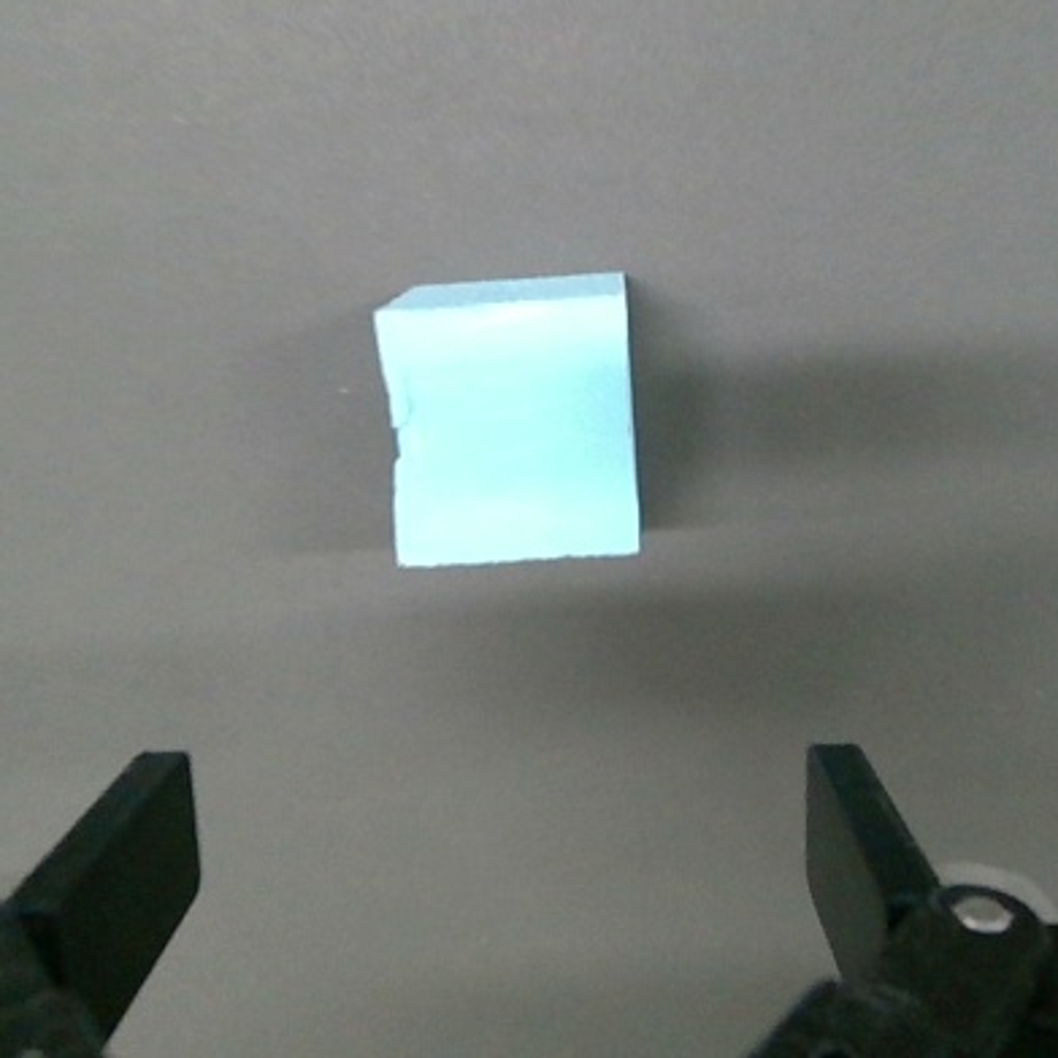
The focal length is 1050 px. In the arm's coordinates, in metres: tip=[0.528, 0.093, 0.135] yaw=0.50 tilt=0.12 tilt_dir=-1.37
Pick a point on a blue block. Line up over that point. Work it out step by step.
Blue block: pixel (518, 431)
Spot straight below the gripper: (552, 538)
Gap right in the picture ≈ -0.004 m
Gap up in the picture ≈ 0.045 m
Picture right, in the arm's axes = (cos(yaw), sin(yaw)) = (cos(0.50), sin(0.50)) = (0.878, 0.479)
Picture up, in the arm's axes = (-sin(yaw), cos(yaw)) = (-0.479, 0.878)
Move = gap right × picture right + gap up × picture up = -0.004 × (0.878, 0.479) + 0.045 × (-0.479, 0.878) = (-0.025, 0.038) m
Target = tip + move = (0.528, 0.093) + (-0.025, 0.038) = (0.503, 0.131) m
Length of the move = √((-0.025)² + 0.038²) = 0.045 m
Lined up before moving (within 0.02 m)? 0.045 ≥ 0.02, so no
